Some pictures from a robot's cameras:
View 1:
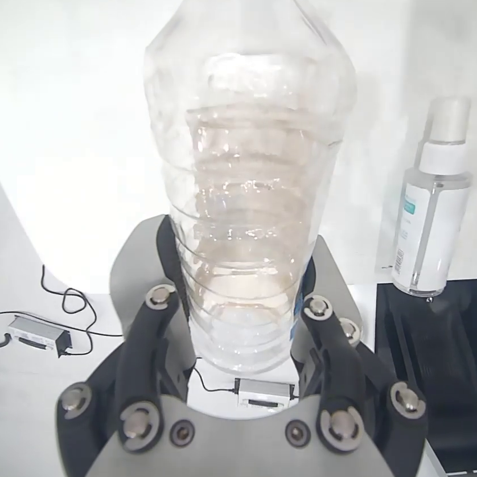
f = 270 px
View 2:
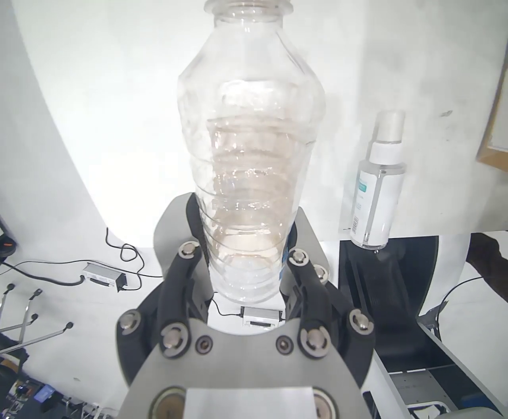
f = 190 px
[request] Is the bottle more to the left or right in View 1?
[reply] right
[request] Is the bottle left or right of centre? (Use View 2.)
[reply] right
